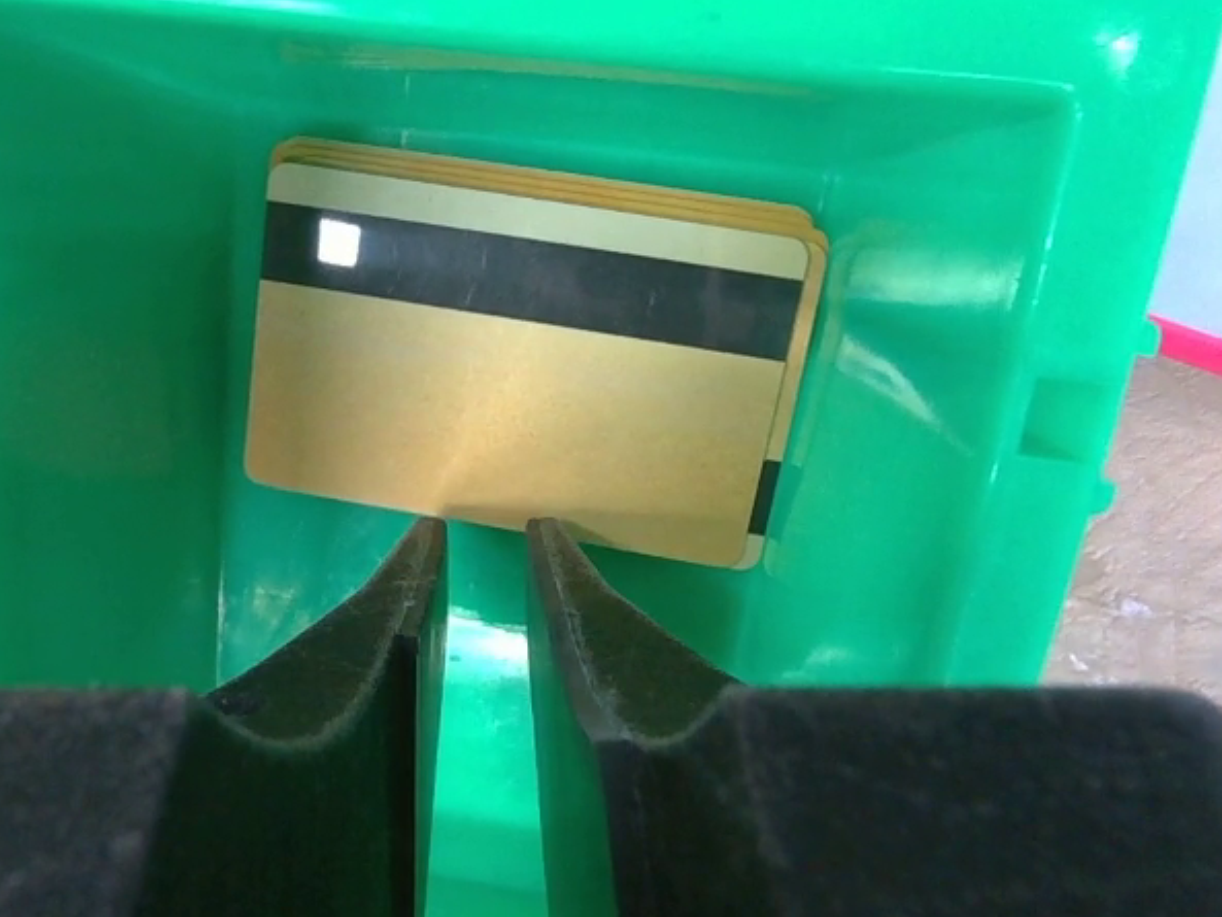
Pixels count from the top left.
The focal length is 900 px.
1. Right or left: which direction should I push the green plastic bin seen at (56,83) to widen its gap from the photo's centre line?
Left
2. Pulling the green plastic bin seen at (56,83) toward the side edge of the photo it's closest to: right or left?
Left
